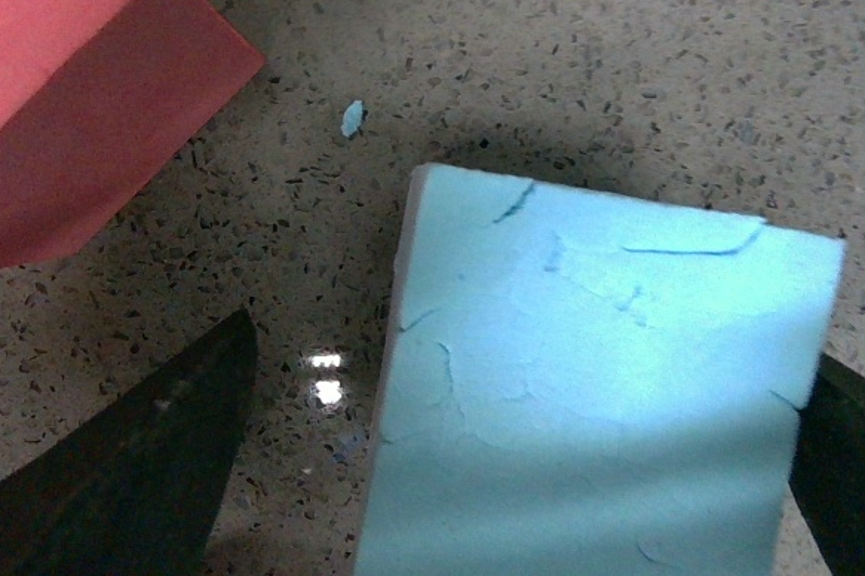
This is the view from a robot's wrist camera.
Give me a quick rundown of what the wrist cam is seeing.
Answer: A light blue block with a cracked, creased top sits between two dark gripper fingers on a speckled grey-brown surface. Part of a red block shows in the top left corner, and a small pale blue flake lies on the surface nearby. Bright spots of light reflect off the shiny surface.
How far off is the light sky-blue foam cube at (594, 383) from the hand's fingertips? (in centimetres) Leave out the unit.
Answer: 2.5
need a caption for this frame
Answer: A gripper straddles a worn light blue block on a speckled surface.
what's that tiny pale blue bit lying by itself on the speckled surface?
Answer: It's a small loose flake or scrap of pale blue material.
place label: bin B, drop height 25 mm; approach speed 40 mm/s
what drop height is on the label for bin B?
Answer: 25 mm
